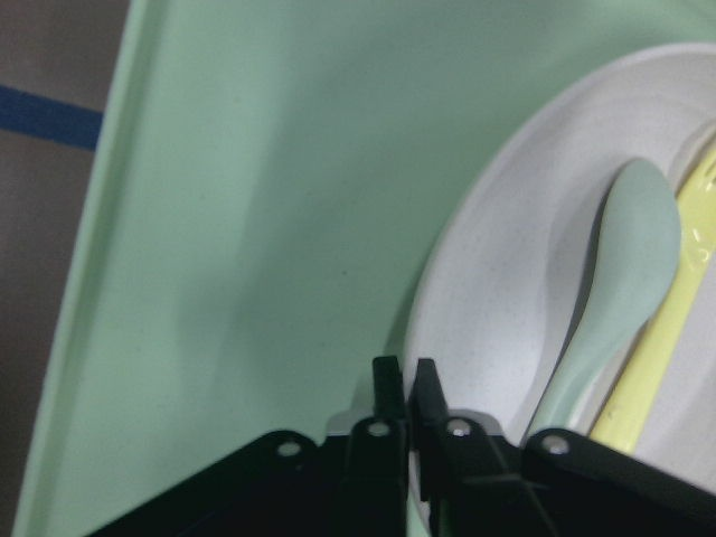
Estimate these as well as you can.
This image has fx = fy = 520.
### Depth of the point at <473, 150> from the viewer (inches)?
I'd say 6.8 in.

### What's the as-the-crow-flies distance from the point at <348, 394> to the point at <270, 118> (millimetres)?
Straight line: 94 mm.

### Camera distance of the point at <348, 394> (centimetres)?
The camera is 18.0 cm from the point at <348, 394>.

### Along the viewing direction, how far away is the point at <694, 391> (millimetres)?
About 228 mm from the camera.

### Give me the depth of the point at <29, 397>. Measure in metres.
Estimated at 0.145 m.

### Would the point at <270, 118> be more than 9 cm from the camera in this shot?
Yep.

